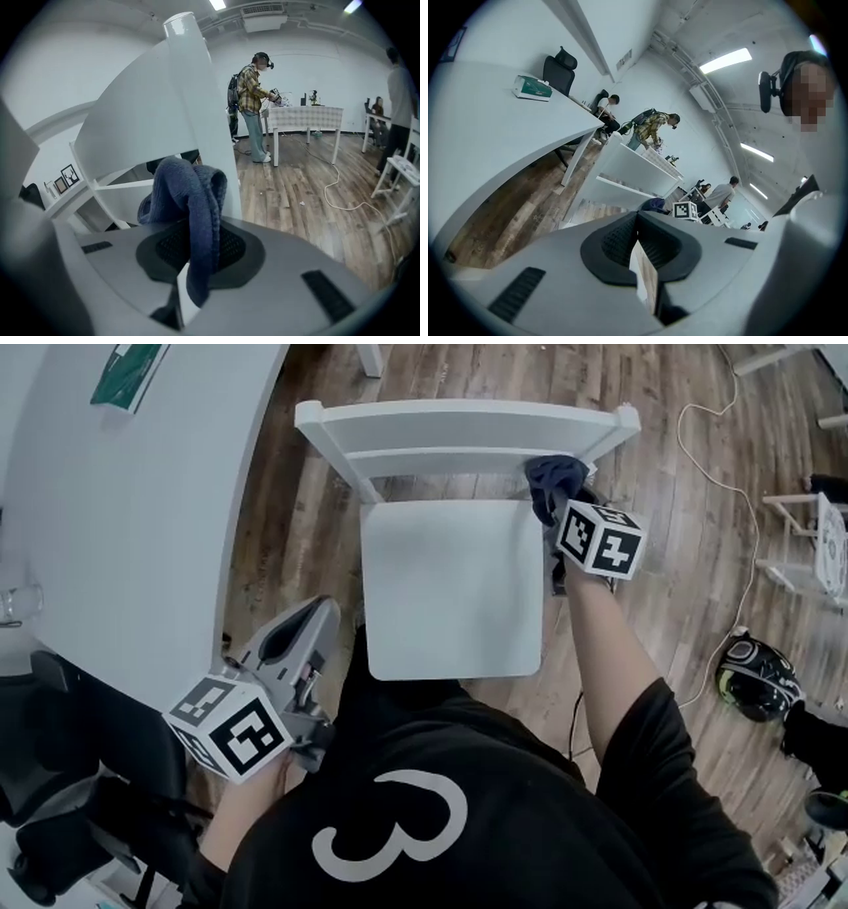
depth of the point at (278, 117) 864 mm
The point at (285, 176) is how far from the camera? 966 mm
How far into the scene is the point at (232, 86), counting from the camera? 1035 mm
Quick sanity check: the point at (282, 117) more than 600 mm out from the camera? Yes
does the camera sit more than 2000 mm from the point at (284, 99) No
